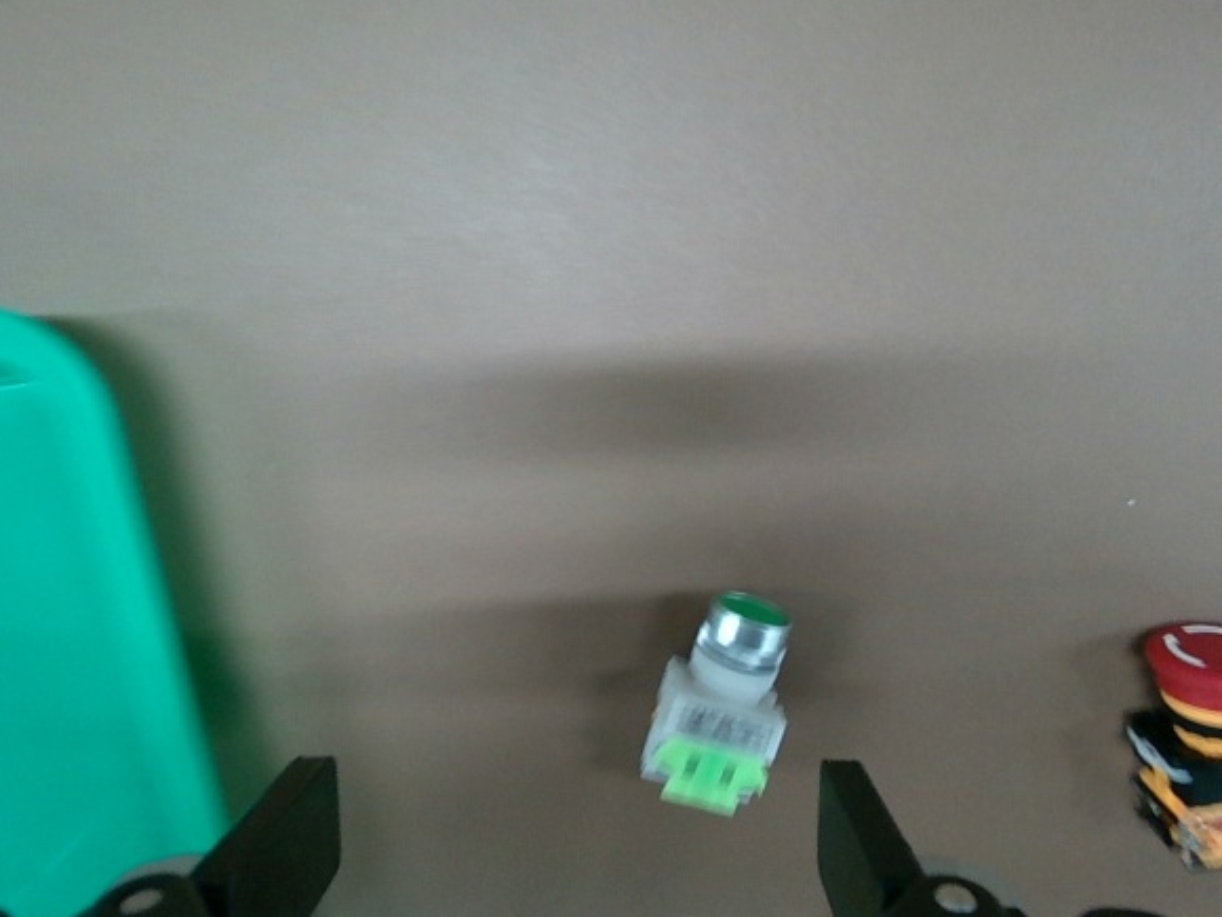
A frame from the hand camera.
How much is the width of the green button?
(A) 1.6 in
(B) 1.2 in
A
please estimate depth for the green button
(A) 2.2 in
(B) 10.3 in
(C) 4.8 in
(D) 1.0 in
B
